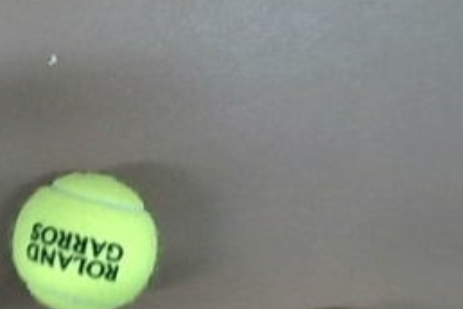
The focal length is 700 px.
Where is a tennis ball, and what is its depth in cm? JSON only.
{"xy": [83, 243], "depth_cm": 30.5}
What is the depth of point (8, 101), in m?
0.35
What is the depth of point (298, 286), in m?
0.37
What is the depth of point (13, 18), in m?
0.34
